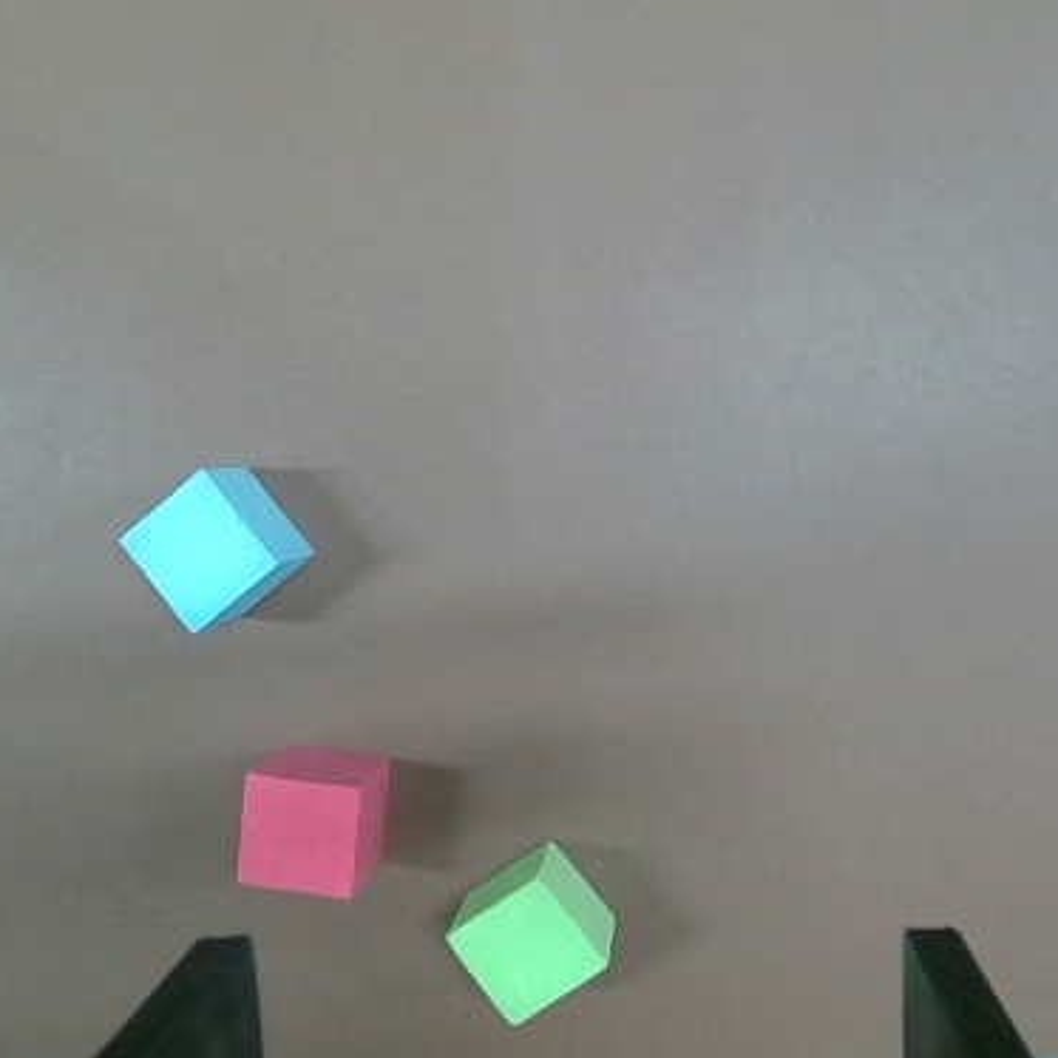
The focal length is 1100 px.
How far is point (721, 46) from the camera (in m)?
0.577
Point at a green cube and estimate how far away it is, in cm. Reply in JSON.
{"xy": [531, 931], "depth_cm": 55.5}
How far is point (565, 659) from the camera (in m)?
0.606
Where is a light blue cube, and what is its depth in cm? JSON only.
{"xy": [216, 543], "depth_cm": 54.4}
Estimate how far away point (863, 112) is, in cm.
57.6
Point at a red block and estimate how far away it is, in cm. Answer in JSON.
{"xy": [313, 818], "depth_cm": 56.0}
